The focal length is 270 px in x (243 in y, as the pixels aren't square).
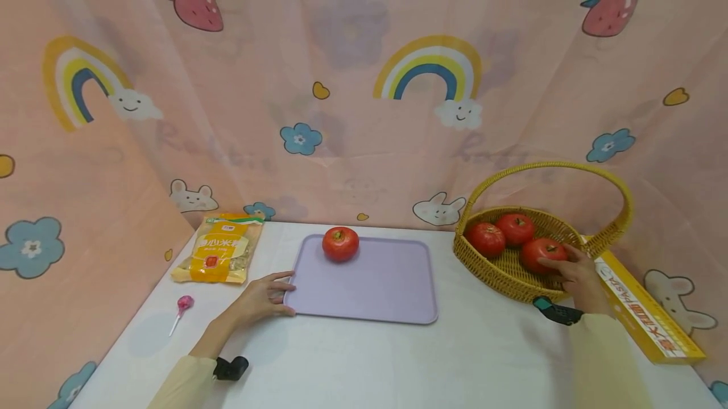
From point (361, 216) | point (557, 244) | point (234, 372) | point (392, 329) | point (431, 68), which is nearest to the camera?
point (234, 372)

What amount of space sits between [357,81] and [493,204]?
17.84 inches

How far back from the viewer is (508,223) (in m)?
0.627

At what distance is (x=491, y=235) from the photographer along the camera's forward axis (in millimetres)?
586

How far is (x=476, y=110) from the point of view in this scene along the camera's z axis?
1.666ft

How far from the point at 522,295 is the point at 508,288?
27 millimetres

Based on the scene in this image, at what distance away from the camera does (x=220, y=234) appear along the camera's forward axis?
651mm

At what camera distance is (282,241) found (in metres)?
0.681

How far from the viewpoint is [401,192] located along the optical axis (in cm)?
64.7

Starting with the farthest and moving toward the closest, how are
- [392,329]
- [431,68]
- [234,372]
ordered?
[392,329], [431,68], [234,372]

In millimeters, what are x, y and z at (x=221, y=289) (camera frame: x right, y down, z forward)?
(-277, 197, 575)

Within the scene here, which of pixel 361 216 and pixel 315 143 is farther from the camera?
pixel 361 216

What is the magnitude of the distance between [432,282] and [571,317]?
234mm

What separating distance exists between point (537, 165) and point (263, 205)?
23.90 inches

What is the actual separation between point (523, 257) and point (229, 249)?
642 mm

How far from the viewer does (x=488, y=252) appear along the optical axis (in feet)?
1.940

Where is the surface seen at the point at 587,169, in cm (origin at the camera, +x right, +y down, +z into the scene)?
(36.4, -6.1, 42.9)

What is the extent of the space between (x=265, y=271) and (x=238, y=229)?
0.145m

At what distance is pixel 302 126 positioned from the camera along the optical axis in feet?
1.795

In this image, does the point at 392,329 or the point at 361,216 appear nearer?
the point at 392,329

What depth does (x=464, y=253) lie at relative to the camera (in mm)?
602

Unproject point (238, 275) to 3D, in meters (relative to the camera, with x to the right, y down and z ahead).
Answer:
(-0.245, 0.167, 0.581)

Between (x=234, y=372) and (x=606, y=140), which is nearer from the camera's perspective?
(x=234, y=372)
